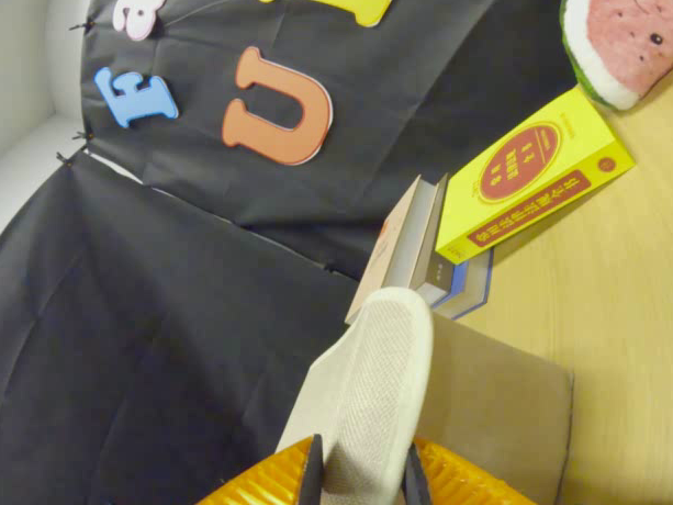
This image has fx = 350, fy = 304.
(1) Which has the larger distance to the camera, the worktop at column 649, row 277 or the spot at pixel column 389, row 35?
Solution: The spot at pixel column 389, row 35 is the more distant one.
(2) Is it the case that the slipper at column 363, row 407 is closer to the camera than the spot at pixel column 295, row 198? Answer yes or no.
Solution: Yes
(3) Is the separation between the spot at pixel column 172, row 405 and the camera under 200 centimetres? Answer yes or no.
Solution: Yes
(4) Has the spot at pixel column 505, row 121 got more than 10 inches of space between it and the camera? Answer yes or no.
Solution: Yes
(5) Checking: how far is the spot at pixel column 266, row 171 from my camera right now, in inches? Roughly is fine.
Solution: It's 38 inches away.
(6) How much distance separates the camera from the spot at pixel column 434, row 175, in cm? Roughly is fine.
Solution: The spot at pixel column 434, row 175 sits about 79 centimetres away.
